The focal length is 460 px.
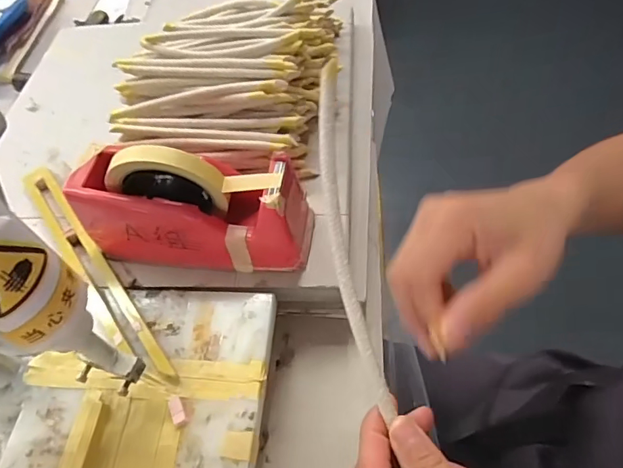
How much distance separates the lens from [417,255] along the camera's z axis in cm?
27.0

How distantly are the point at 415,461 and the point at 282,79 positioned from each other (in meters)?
0.35

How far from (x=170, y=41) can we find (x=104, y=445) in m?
0.39

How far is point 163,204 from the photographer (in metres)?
0.38

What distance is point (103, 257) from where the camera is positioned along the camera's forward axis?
0.45 metres

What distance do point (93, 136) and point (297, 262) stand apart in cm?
31.8

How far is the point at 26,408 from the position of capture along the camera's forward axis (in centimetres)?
38.1

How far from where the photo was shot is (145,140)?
46.2cm

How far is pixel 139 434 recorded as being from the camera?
36.2 centimetres

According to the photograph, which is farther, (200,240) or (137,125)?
(137,125)

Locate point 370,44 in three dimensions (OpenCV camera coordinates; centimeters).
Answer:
(8.7, -28.0, 68.2)

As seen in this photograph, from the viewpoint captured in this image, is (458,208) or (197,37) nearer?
(458,208)

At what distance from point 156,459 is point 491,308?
10.62 inches

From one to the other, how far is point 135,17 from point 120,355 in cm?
59.1

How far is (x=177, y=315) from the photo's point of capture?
0.41 m

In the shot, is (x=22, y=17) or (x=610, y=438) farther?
(x=22, y=17)

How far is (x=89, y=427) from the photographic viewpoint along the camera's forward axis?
1.186ft

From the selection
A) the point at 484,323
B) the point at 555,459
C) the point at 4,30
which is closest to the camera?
the point at 484,323

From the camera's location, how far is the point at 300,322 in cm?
46.7

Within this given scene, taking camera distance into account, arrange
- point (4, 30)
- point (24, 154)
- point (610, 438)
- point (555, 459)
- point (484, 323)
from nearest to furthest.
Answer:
point (484, 323) → point (610, 438) → point (555, 459) → point (24, 154) → point (4, 30)

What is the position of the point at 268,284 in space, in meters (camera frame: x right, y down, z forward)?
(-0.039, 0.047, 0.423)

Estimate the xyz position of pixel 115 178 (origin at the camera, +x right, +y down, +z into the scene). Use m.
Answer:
(-0.162, -0.046, 0.383)

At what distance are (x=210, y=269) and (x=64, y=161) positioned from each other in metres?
0.24
